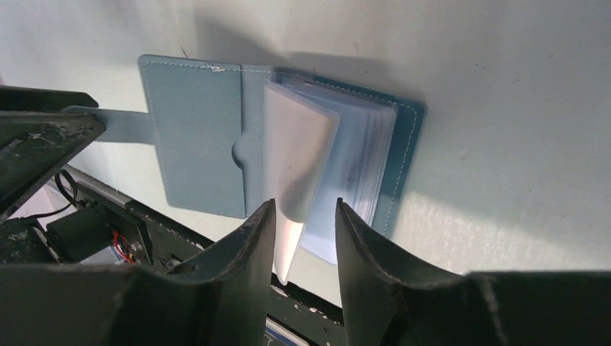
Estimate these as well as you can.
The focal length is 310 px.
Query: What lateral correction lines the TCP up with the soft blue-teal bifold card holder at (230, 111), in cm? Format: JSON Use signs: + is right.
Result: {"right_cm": -4.2}
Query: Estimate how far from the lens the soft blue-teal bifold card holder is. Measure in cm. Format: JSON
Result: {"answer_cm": 17.4}
